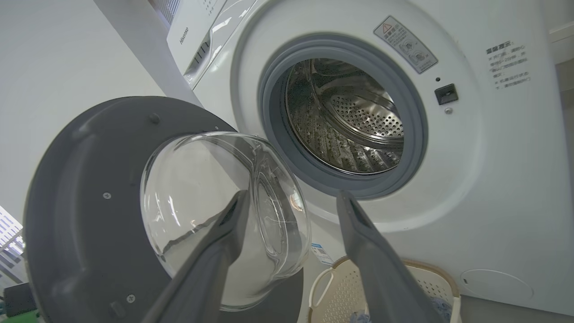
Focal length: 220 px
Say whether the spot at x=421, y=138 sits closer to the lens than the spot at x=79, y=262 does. nope
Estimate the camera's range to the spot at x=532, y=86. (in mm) about 201 millimeters
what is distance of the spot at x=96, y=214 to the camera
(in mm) about 184 millimeters
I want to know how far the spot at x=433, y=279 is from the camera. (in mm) about 425 millimeters
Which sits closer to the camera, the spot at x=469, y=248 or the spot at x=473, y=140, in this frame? the spot at x=473, y=140
